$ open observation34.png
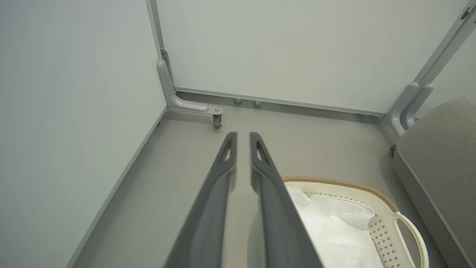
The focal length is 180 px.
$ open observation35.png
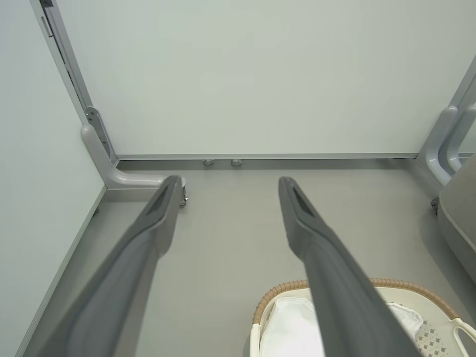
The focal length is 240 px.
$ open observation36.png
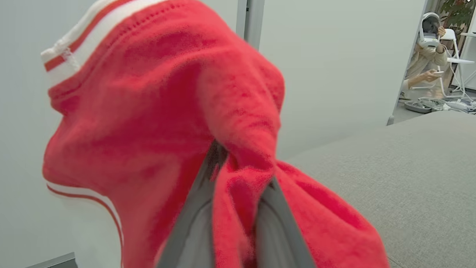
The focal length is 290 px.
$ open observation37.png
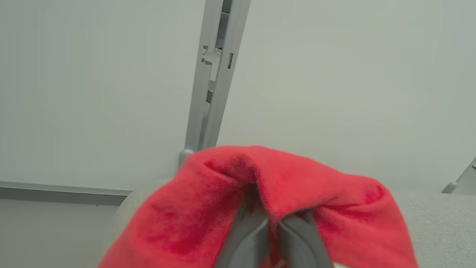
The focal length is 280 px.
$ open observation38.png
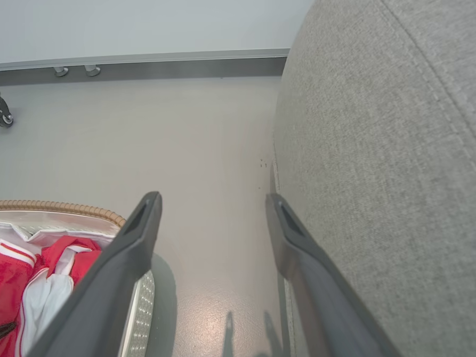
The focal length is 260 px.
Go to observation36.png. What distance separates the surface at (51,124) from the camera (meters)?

0.527m

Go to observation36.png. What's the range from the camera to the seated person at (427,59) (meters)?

2.281m

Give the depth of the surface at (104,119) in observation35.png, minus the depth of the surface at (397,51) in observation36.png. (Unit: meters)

-0.610m

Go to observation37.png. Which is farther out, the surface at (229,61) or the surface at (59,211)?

the surface at (59,211)

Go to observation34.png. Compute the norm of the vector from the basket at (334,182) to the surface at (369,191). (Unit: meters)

0.080m

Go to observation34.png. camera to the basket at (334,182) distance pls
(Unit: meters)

0.412m

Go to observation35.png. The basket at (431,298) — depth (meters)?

0.365m

